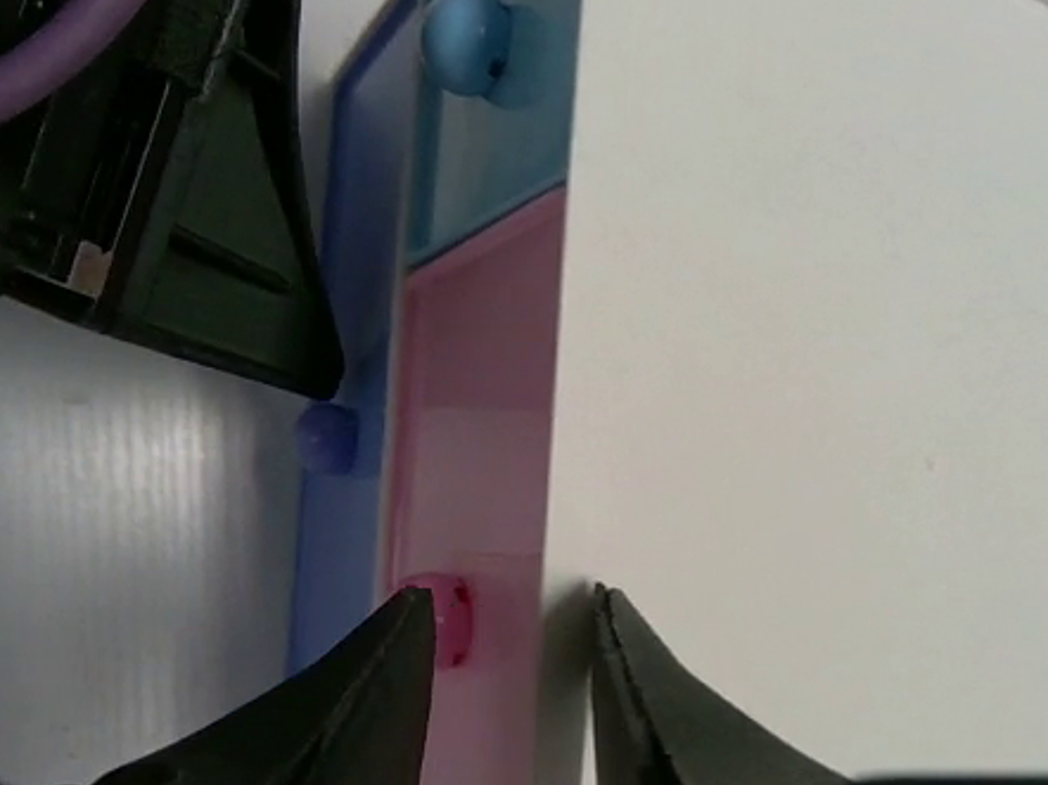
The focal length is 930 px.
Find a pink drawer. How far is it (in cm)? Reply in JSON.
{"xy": [482, 309], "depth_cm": 16.9}
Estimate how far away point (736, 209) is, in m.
0.16
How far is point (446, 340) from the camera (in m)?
0.18
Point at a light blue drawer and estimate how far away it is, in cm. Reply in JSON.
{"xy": [491, 150], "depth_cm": 17.1}
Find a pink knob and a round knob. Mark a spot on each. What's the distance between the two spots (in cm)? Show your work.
Pink knob: pixel (456, 601), depth ≈ 16.3 cm
Round knob: pixel (465, 29), depth ≈ 16.7 cm
Gap across the image ≈ 10.3 cm
Depth gap = 16.7 − 16.3 = 0.4 cm
Distance = √(gap across the image² + depth gap²) = √(10.3² + 0.4²) = 10.3 cm
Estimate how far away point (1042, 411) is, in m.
0.20
